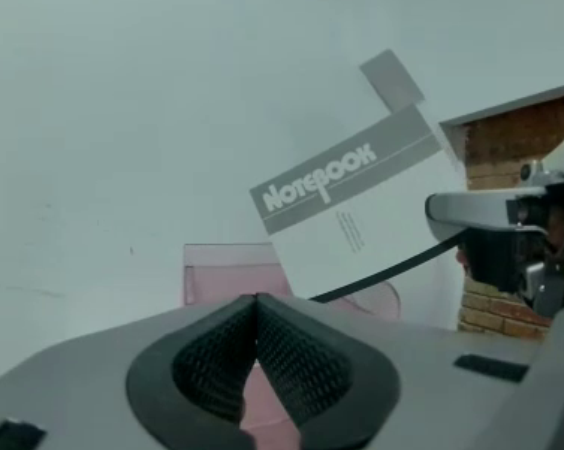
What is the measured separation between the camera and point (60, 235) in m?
0.352

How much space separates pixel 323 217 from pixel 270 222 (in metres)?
0.056

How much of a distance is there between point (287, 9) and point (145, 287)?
91.2 centimetres

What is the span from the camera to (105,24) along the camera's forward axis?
320mm

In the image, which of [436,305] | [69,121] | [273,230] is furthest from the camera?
[436,305]

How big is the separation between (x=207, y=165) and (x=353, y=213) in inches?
14.94

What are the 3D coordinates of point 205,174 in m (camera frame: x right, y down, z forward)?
(-0.173, -0.114, 0.483)

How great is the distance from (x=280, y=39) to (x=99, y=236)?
28.32 inches

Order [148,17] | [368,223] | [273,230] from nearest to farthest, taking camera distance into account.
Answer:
[368,223] → [273,230] → [148,17]

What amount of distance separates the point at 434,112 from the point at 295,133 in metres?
0.501

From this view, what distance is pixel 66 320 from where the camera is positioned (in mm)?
366

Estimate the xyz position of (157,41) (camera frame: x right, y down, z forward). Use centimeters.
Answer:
(-29.9, -44.8, 39.0)

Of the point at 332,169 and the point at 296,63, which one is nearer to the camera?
the point at 332,169

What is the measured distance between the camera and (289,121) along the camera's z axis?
0.566m

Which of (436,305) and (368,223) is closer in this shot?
(368,223)

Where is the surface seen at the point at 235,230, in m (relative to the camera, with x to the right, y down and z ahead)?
(-0.109, 0.015, 0.524)

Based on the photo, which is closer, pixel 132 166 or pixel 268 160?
pixel 132 166

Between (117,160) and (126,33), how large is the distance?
335 millimetres

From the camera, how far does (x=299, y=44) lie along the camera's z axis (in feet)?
1.857

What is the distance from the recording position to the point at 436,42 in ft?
1.835

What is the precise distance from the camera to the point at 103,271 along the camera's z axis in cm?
40.3

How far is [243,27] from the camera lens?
0.483 meters

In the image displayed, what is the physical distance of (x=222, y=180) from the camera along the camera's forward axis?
50.1 cm
